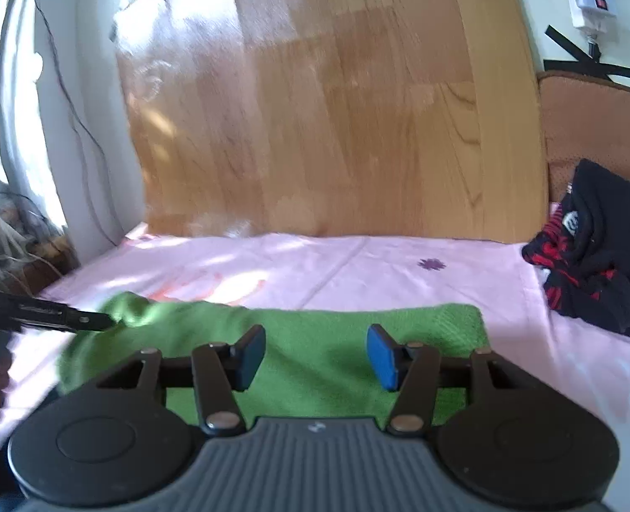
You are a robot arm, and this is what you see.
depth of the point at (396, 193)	42.4 cm.
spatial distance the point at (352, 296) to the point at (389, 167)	20.4 cm.
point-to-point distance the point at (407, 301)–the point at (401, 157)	21.4 cm.
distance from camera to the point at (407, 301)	28.7 cm.
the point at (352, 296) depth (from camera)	31.2 cm.
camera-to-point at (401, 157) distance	39.9 cm.
